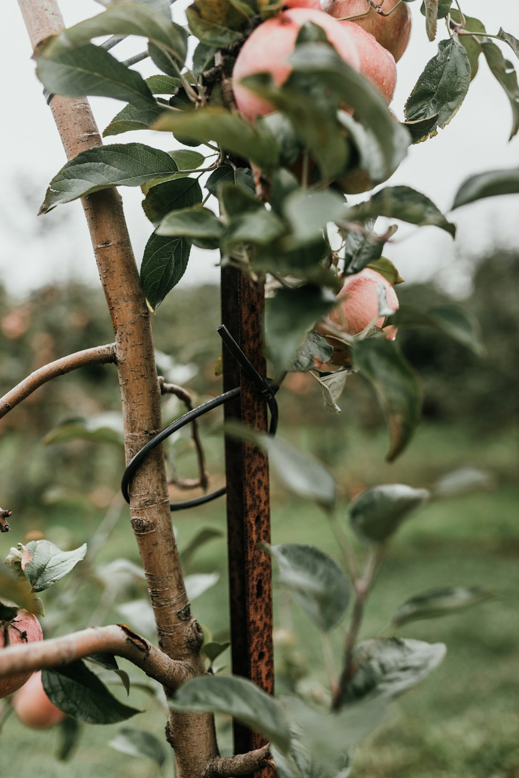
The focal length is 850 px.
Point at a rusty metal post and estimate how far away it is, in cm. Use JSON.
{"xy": [249, 501], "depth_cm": 58.2}
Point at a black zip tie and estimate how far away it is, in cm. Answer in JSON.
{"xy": [200, 412], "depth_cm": 56.3}
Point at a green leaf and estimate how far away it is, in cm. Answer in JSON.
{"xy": [107, 171], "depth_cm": 52.7}
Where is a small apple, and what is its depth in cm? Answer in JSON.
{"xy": [277, 53], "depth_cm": 43.2}
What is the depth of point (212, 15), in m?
0.46
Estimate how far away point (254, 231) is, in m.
0.39
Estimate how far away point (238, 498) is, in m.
0.59
